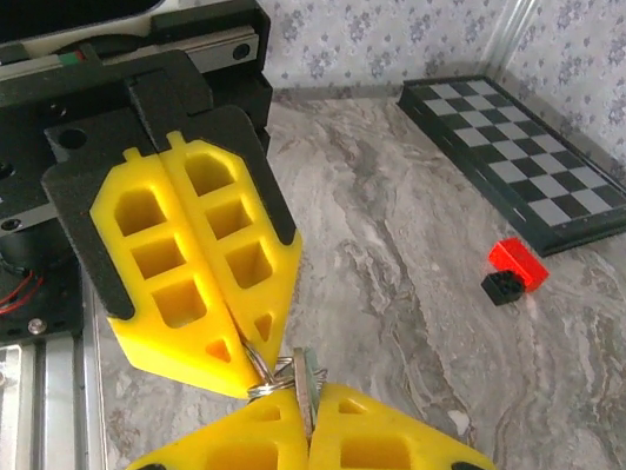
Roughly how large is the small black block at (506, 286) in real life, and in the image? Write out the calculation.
True size ~ 4.1 cm
Opposite edges: (486, 292), (522, 282)
Size in pixels = sqrt((522 - 486)**2 + (292 - 282)**2) = 37 px
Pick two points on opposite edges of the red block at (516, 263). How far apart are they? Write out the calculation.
True size ~ 6.5 cm
Opposite edges: (496, 243), (539, 286)
Size in pixels = sqrt((539 - 496)**2 + (286 - 243)**2) = 61 px
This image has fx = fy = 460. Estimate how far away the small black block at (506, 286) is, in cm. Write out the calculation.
Depth = focal length * true size / size in pixels = 460 * 4.1 / 37 = 51.0 cm
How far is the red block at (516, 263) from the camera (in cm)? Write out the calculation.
Depth = focal length * true size / size in pixels = 460 * 6.5 / 61 = 49.0 cm
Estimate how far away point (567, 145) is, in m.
0.688
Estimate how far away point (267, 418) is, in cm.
8.0
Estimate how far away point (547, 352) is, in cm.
47.3
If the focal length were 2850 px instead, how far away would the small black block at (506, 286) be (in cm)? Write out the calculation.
Depth = focal length * true size / size in pixels = 2850 * 4.1 / 37 = 315.8 cm
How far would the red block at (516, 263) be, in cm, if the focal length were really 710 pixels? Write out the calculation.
Depth = focal length * true size / size in pixels = 710 * 6.5 / 61 = 75.7 cm
